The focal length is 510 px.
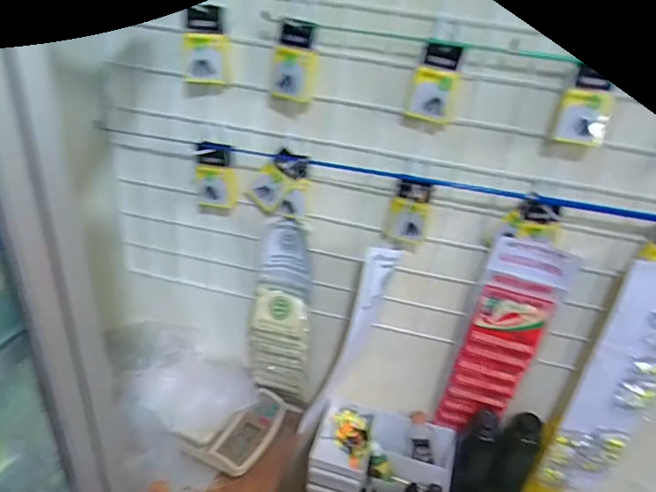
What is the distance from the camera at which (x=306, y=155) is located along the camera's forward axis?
71.0 cm

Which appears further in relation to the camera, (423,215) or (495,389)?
(495,389)

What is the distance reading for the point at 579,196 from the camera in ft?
2.131

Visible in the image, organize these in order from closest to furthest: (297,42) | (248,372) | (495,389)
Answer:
(297,42)
(495,389)
(248,372)

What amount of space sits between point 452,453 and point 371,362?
215 millimetres

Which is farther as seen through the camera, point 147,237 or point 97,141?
point 147,237

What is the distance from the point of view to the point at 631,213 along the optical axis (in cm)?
59.0

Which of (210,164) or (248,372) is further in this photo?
(248,372)

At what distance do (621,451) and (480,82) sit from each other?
60.1 centimetres

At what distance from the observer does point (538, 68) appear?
1.956 ft

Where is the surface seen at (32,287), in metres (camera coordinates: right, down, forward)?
(-0.192, 0.027, 0.332)

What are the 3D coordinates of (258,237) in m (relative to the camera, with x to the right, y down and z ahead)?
(-0.109, -0.013, 0.800)

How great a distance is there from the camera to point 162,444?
78.7 cm

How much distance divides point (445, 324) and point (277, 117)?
405 millimetres

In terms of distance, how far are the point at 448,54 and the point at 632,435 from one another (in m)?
0.630

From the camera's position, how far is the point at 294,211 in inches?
29.45

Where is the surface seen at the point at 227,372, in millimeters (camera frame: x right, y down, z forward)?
(-177, 222, 899)

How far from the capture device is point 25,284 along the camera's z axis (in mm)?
327

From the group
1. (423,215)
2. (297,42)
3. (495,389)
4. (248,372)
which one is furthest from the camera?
(248,372)

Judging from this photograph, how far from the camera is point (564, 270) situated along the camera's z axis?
70.1 centimetres

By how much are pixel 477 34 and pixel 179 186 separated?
0.479m

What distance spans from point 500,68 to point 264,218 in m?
0.386

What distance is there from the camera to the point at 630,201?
591 millimetres
